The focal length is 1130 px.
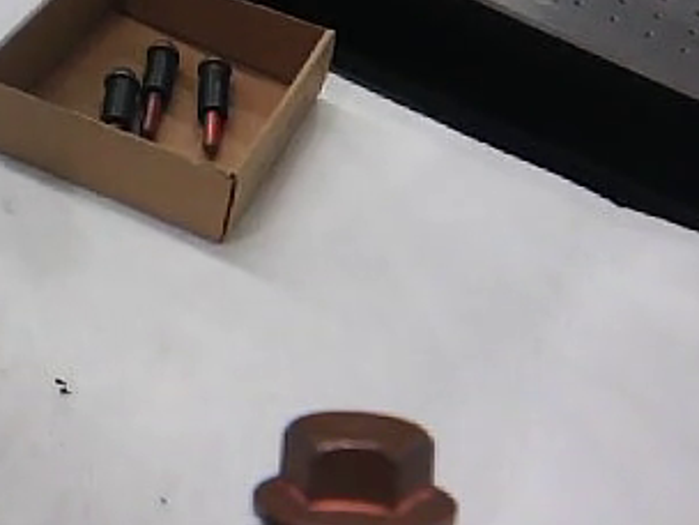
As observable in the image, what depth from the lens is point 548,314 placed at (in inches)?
24.33

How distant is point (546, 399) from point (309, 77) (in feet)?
0.727

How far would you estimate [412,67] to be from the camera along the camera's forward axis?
747 millimetres

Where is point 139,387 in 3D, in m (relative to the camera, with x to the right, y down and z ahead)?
(-0.099, 0.059, 0.530)

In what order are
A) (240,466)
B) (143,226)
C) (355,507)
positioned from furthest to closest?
(143,226) > (240,466) > (355,507)

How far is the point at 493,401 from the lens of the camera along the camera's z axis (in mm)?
571

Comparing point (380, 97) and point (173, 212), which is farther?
point (380, 97)

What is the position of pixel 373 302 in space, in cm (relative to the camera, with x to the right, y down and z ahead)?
(1.3, 2.1, 59.5)

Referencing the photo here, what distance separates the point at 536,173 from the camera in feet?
2.257

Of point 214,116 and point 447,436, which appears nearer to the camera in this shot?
point 447,436

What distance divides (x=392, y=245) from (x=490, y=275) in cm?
5.8

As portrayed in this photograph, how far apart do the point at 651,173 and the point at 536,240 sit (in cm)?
12.3

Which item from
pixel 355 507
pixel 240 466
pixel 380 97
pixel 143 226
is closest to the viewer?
pixel 355 507

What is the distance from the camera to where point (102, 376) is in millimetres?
529

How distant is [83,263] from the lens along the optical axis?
56.7 cm

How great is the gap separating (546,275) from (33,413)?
0.291 meters

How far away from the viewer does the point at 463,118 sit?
0.733 metres

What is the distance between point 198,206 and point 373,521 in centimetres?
49.3

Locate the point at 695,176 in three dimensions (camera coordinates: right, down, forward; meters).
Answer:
(0.220, -0.055, 0.716)

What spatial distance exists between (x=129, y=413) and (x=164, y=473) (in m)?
0.035

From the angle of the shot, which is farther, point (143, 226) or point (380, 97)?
point (380, 97)

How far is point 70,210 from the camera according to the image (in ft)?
1.926

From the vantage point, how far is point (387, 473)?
102 millimetres
